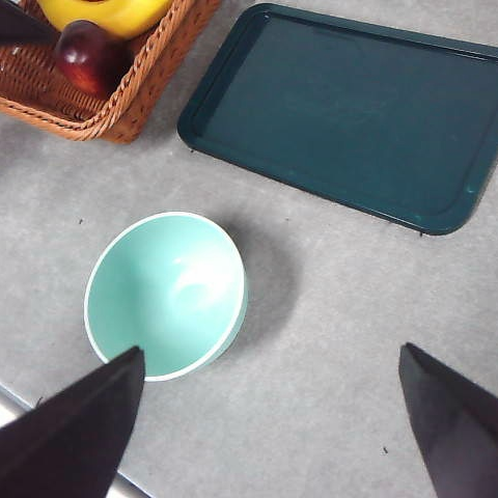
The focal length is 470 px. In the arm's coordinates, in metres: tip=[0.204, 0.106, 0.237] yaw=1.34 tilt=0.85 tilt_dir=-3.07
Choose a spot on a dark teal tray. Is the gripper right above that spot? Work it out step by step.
Dark teal tray: pixel (357, 109)
Spot straight below the gripper: (372, 423)
Gap right in the picture ≈ 0.009 m, after correcting for the viewing angle (in raw pixels, the point is left of the landing spot)
Gap up in the picture ≈ 0.242 m
Picture right, in the arm's axes = (cos(yaw), sin(yaw)) = (cos(1.34), sin(1.34)) = (0.229, 0.973)
Picture up, in the arm's axes = (-sin(yaw), cos(yaw)) = (-0.973, 0.229)
Move = gap right × picture right + gap up × picture up = 0.009 × (0.229, 0.973) + 0.242 × (-0.973, 0.229) = (-0.233, 0.064) m
Goal = tip + move = (0.204, 0.106) + (-0.233, 0.064) = (-0.029, 0.170) m
Length of the move = √((-0.233)² + 0.064²) = 0.242 m
Lined up (within 0.02 m)? 0.242 ≥ 0.02, so no
